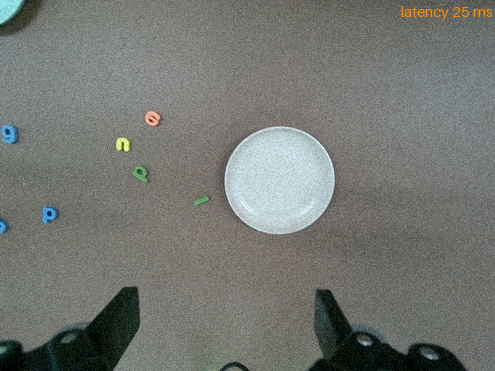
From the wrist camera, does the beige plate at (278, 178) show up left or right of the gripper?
right
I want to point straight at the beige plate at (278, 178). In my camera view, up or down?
up
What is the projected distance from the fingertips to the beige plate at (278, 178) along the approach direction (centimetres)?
40.1 centimetres
